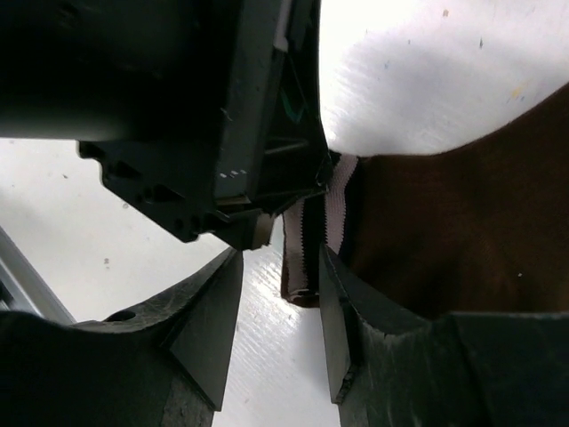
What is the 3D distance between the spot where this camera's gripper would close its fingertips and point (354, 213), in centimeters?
4.5

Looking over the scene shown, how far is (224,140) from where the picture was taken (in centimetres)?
7.1

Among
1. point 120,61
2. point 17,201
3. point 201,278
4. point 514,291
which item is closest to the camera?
point 120,61

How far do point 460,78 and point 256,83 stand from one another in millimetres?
147

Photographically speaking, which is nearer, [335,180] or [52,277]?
[335,180]

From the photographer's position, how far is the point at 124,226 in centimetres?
23.3

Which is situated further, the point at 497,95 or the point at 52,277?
the point at 52,277

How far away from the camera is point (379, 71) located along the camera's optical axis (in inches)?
7.56

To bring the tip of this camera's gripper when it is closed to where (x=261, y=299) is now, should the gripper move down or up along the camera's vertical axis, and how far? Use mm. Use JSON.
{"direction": "down", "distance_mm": 30}

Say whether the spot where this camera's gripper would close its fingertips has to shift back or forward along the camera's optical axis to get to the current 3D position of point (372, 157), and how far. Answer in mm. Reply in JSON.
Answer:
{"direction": "forward", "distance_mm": 25}

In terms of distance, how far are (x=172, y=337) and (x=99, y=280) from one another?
7.84 inches

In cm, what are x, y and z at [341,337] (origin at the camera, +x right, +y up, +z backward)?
(1.1, -2.8, -7.9)

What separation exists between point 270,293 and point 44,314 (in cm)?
17.1

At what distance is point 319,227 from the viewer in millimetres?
167

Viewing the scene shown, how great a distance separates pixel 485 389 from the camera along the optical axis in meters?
0.030

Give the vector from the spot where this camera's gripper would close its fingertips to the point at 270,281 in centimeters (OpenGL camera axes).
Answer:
(-0.6, -2.0, -4.4)

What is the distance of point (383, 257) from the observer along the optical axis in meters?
0.167

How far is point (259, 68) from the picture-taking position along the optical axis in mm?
71

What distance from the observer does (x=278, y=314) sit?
0.622 ft

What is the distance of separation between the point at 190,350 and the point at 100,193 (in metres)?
0.206

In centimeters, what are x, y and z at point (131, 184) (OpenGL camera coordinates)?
(-4.7, 0.8, -10.1)

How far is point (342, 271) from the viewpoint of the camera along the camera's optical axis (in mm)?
112

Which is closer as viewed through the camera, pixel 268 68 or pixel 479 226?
pixel 268 68

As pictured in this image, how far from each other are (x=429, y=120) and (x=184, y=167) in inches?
5.64

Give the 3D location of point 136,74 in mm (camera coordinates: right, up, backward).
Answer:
(-29, 25, -64)

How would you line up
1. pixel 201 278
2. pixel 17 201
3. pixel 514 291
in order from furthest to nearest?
pixel 17 201 → pixel 514 291 → pixel 201 278
